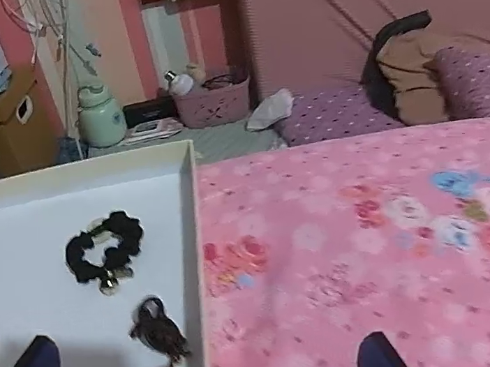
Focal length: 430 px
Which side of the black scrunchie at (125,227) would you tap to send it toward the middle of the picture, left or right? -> left
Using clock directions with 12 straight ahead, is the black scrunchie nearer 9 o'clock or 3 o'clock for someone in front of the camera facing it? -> 3 o'clock
